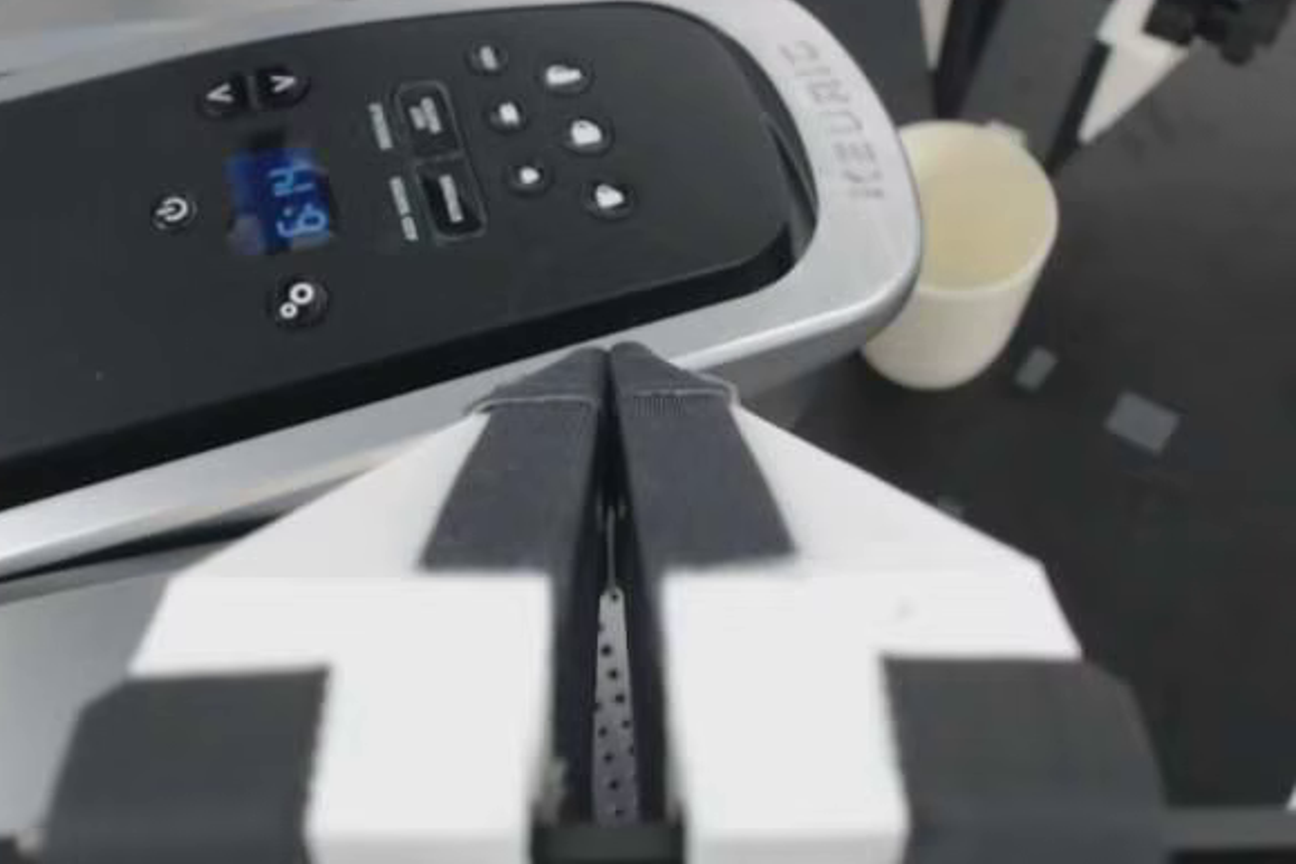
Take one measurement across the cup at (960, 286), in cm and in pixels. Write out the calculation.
Actual span ≈ 10.5 cm
Edge pixels: (943, 389), (989, 127)
Span in the image = √((989 − 943)² + (389 − 127)²) = 266 px
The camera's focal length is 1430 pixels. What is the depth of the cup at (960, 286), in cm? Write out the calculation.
Distance from the camera = focal length × actual span ÷ span in the image = 1430 × 10.5 ÷ 266 = 56.4 cm
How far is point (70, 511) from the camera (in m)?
0.24
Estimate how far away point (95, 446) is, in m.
0.24
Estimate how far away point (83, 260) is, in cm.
25.3
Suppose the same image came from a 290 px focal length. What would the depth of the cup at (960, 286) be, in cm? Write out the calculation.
Distance from the camera = focal length × actual span ÷ span in the image = 290 × 10.5 ÷ 266 = 11.4 cm
